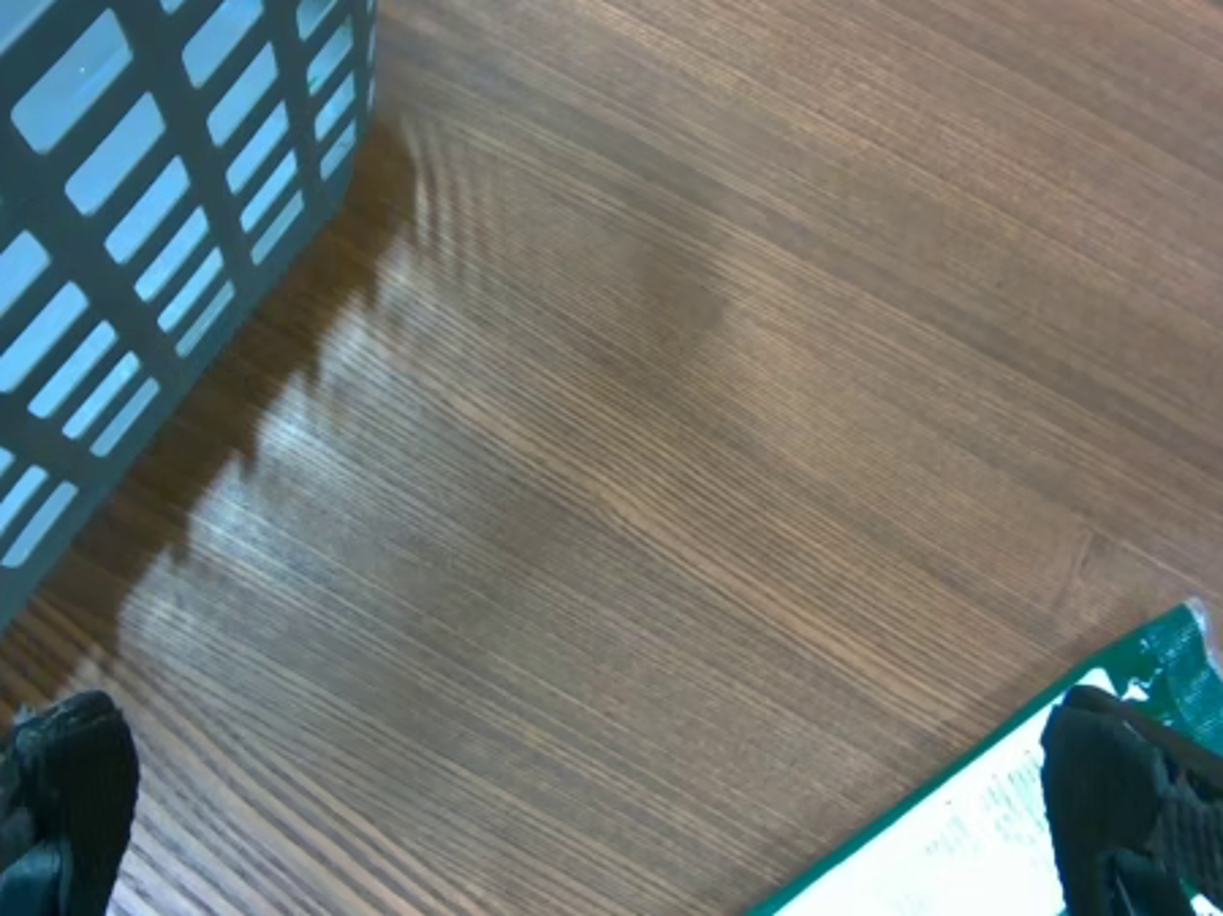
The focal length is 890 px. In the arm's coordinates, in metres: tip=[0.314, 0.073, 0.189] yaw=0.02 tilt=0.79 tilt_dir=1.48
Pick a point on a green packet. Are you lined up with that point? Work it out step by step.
Green packet: pixel (952, 857)
Going straight down, the gripper lands at: (518, 733)
Gap right in the image ≈ 0.144 m
Gap up in the image ≈ -0.037 m
Image right, in the arm's axes = (cos(yaw), sin(yaw)) = (cos(0.02), sin(0.02)) = (1.000, 0.020)
Image up, in the arm's axes = (-sin(yaw), cos(yaw)) = (-0.020, 1.000)
Move = gap right × image right + gap up × image up = 0.144 × (1.000, 0.020) + (-0.037) × (-0.020, 1.000) = (0.145, -0.034) m
Goal = tip + move = (0.314, 0.073) + (0.145, -0.034) = (0.459, 0.039) m
Distance to move = √(0.145² + (-0.034)²) = 0.149 m
Lined up (within 0.02 m)? 0.149 ≥ 0.02, so no
